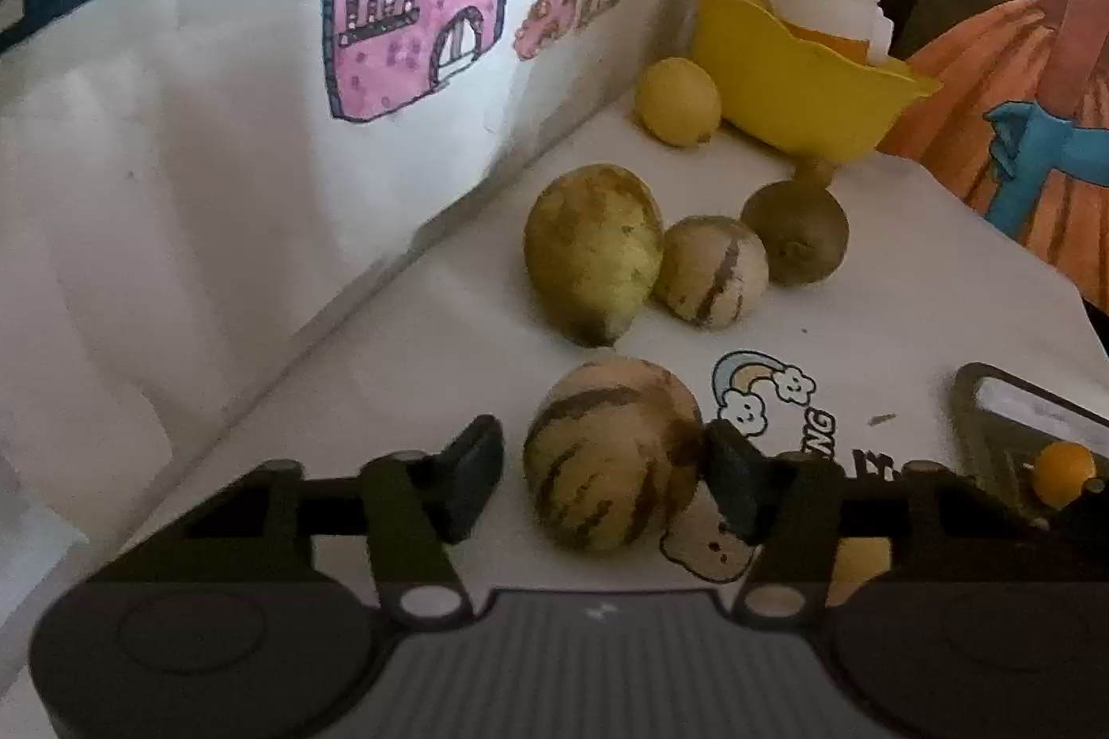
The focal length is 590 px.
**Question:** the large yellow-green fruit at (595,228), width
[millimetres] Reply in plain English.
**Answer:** A grasp on the large yellow-green fruit at (595,228) requires a jaw opening of about 48 mm.

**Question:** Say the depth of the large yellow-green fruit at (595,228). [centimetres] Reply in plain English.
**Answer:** In this image, the depth of the large yellow-green fruit at (595,228) is roughly 20 cm.

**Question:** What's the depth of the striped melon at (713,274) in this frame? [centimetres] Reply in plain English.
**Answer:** The camera is separated from the striped melon at (713,274) by 22 cm.

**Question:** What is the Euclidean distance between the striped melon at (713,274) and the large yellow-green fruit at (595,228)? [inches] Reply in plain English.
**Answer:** The distance from the striped melon at (713,274) to the large yellow-green fruit at (595,228) is 2 in.

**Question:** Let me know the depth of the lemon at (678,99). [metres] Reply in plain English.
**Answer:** The lemon at (678,99) has a depth from the camera of 0.35 m.

